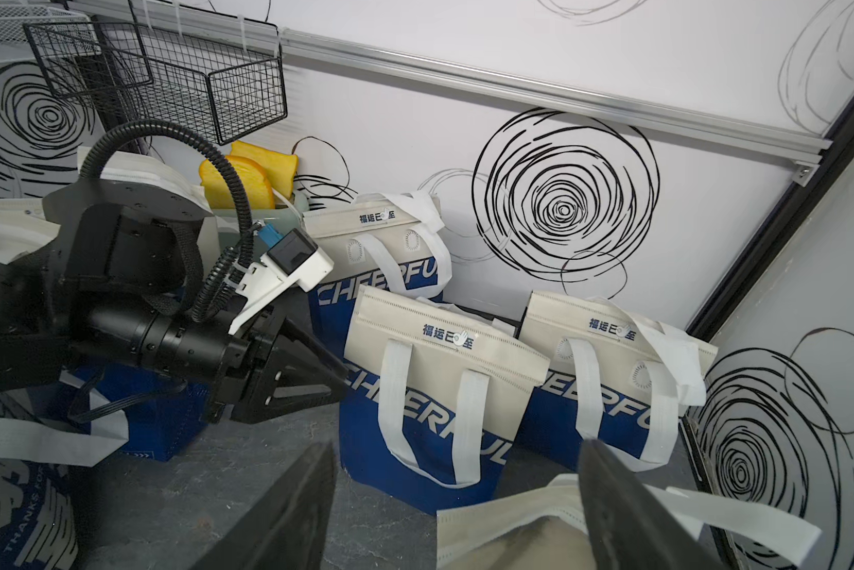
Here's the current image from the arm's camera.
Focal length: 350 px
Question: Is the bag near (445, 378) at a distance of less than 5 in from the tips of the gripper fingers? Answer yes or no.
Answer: no

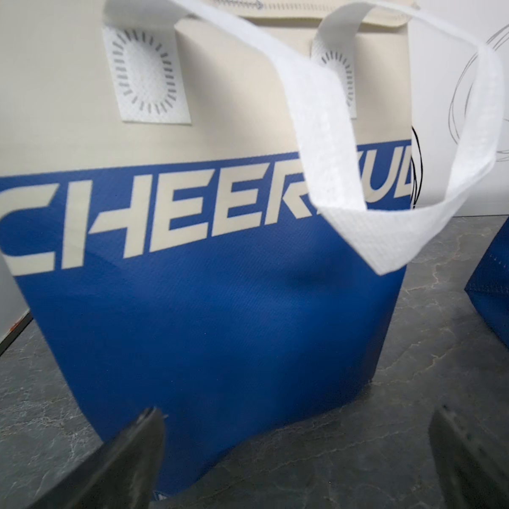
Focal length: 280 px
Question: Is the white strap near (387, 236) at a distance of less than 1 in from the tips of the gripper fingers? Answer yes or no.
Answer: no

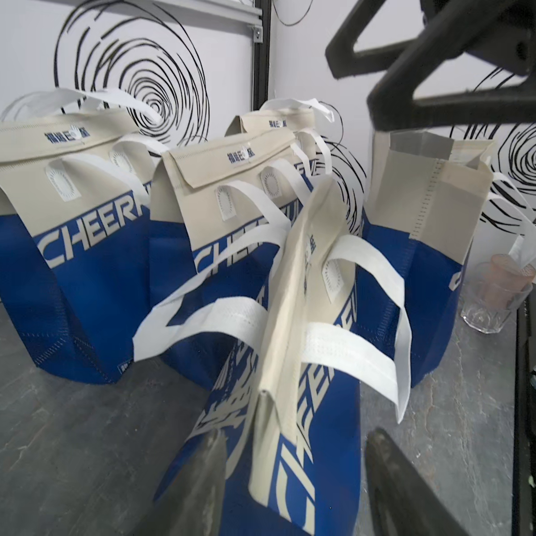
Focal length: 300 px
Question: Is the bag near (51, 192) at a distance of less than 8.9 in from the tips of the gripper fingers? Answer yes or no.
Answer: no

